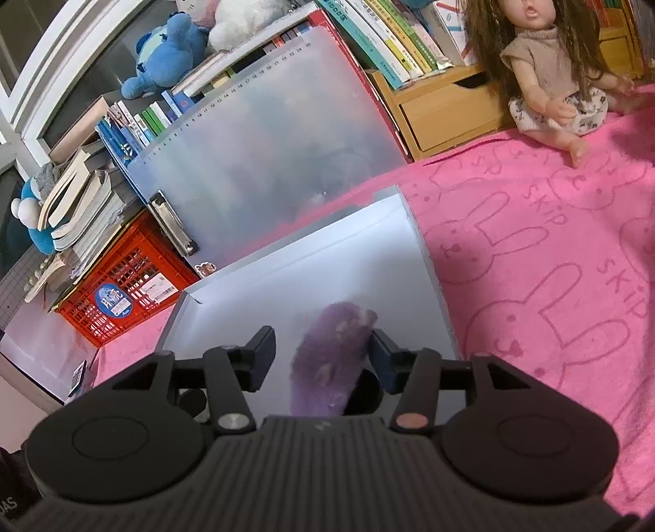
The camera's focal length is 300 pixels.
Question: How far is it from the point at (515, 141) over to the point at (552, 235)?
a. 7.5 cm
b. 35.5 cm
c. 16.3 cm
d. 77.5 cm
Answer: c

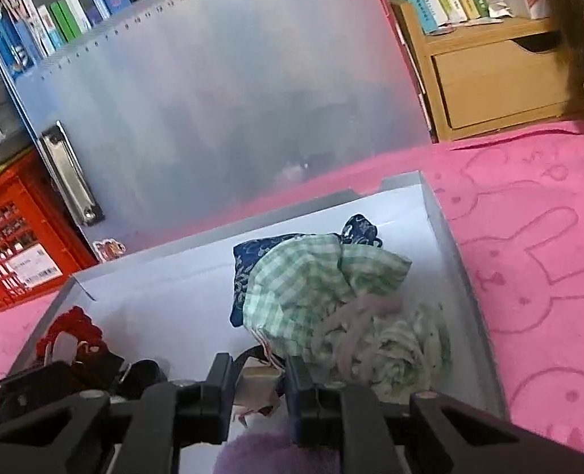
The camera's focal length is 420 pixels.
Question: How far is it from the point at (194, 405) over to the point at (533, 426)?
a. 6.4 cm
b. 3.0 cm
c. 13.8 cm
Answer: c

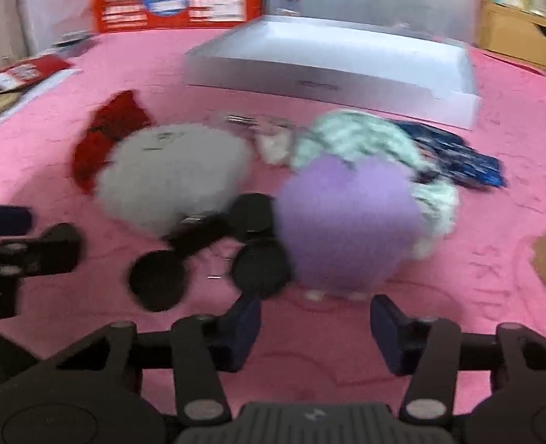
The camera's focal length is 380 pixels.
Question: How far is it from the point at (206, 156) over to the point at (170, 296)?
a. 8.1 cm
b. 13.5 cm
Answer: a

